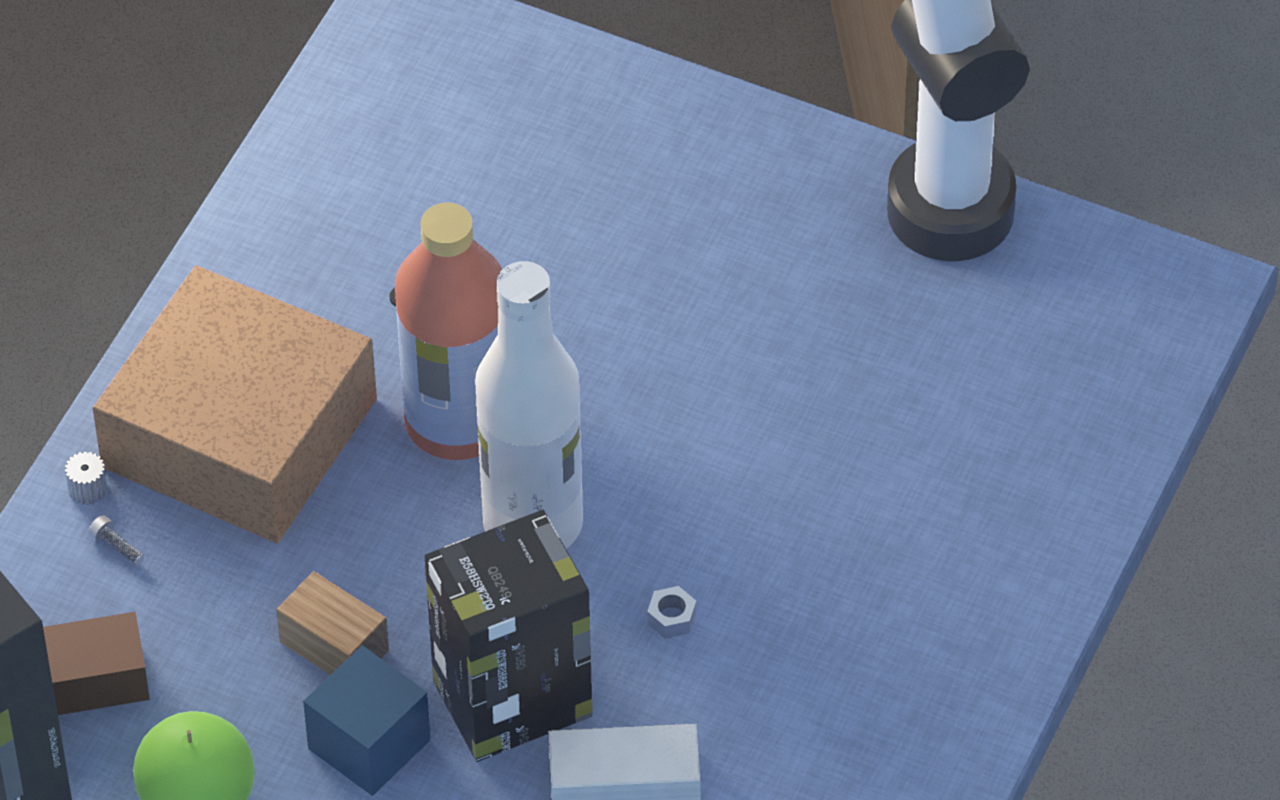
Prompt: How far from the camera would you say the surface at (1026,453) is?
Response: Around 337 cm.

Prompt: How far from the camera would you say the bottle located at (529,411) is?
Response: Around 322 cm.

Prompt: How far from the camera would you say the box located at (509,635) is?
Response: Around 316 cm.

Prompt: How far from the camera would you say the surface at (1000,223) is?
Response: Around 345 cm.

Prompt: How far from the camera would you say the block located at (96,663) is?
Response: Around 325 cm.

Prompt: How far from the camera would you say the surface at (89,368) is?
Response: Around 446 cm.

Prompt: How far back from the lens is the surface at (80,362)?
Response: Around 447 cm.

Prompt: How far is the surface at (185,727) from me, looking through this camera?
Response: Around 319 cm.

